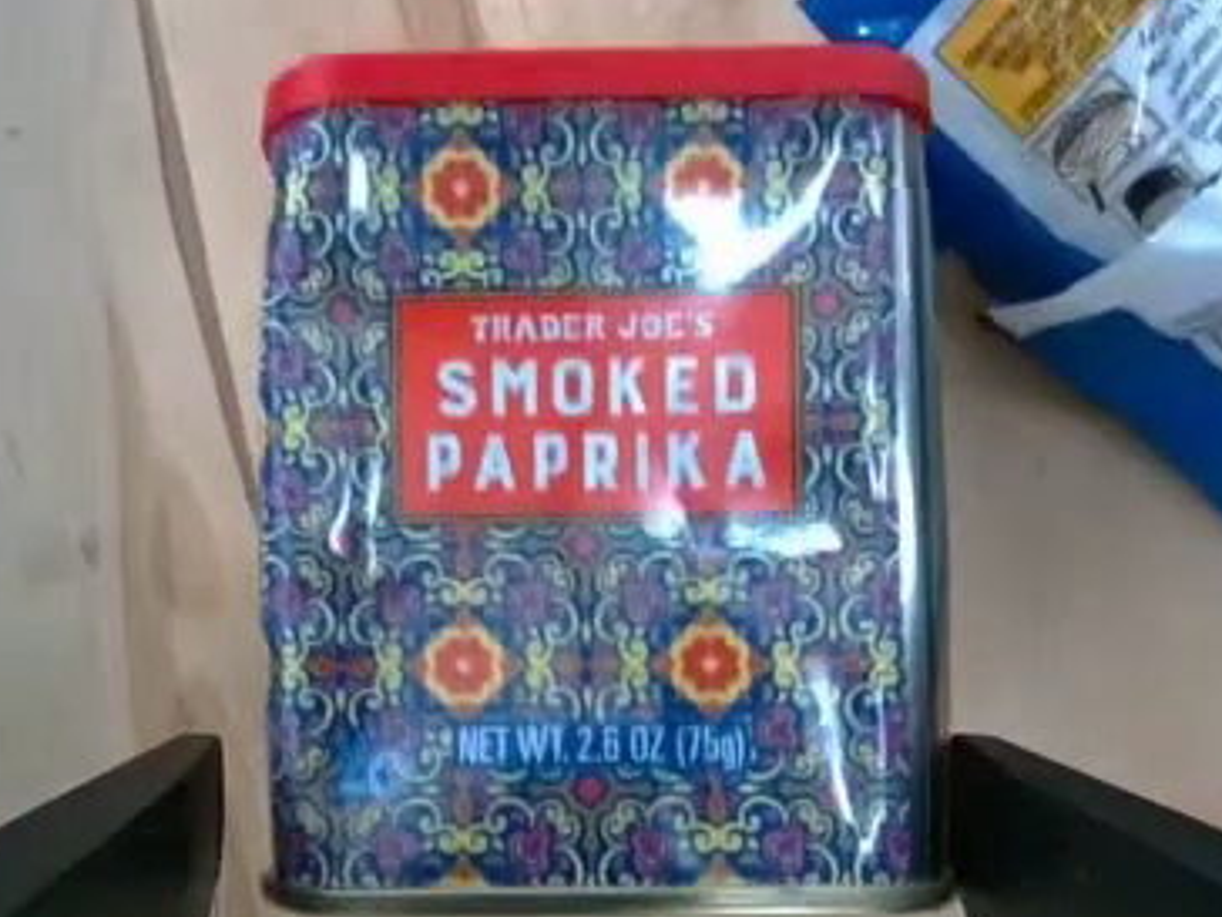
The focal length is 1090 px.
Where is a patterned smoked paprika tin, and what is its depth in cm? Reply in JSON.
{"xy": [605, 525], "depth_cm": 9.7}
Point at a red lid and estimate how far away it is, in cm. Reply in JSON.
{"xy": [861, 72], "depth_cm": 9.8}
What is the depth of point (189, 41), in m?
0.147
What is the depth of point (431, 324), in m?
0.098
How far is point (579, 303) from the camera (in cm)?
9.8
